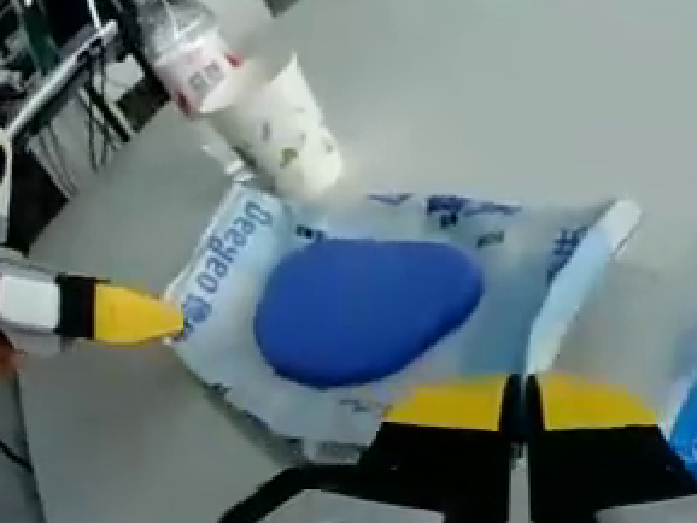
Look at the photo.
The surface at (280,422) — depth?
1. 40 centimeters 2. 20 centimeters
2. 20 centimeters
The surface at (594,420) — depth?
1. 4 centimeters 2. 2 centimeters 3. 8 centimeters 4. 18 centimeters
3. 8 centimeters
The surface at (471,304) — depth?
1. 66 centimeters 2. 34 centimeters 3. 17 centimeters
3. 17 centimeters
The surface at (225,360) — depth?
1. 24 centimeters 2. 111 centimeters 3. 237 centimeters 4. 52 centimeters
1. 24 centimeters
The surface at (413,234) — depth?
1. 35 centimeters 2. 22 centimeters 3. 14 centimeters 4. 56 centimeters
2. 22 centimeters
